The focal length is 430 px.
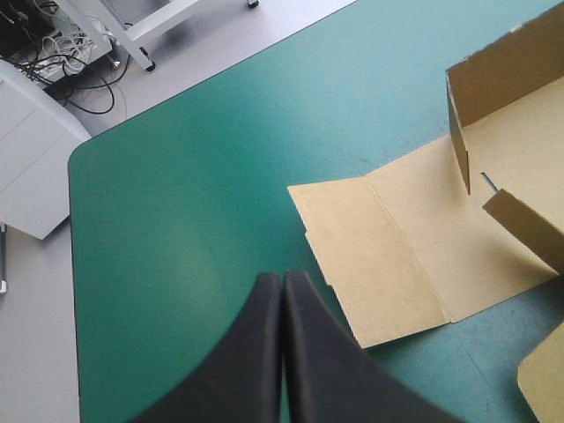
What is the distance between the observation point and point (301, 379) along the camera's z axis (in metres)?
0.071

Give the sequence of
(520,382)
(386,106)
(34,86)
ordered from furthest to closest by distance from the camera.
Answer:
(34,86), (386,106), (520,382)

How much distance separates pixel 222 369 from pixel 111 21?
1853 mm

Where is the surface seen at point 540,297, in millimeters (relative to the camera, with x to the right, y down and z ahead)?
(231, 95, 389)

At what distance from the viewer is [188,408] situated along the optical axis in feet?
0.202

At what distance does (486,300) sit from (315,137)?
0.879 feet

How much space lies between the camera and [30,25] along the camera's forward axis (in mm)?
1731

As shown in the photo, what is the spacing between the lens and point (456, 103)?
1.466 feet

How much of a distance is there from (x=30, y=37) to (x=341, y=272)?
1.817 m

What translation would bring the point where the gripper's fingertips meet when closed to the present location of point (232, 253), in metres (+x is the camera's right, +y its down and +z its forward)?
(-0.057, 0.044, 0.399)

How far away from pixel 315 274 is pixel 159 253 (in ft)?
0.689

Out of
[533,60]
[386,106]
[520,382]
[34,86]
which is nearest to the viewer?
[520,382]

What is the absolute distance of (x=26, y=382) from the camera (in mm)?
1566

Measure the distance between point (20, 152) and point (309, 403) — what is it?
167.1cm

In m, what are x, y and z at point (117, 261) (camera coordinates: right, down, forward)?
(-0.211, 0.094, 0.574)

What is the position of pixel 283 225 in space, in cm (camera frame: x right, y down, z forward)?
(0.6, 4.2, 51.2)

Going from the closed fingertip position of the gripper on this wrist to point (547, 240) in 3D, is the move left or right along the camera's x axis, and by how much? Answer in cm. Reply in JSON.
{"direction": "right", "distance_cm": 21.4}

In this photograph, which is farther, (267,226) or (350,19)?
(350,19)

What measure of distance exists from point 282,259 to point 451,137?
0.231m

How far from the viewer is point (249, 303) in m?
0.097

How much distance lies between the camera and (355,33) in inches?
24.14

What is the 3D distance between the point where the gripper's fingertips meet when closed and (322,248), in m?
0.302

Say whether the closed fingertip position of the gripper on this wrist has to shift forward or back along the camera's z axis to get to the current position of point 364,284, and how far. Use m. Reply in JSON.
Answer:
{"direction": "forward", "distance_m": 0.302}

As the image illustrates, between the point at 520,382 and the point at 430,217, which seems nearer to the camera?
the point at 520,382

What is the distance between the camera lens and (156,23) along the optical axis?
1.824m

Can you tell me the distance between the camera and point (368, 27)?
0.609 metres

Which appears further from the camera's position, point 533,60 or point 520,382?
point 533,60
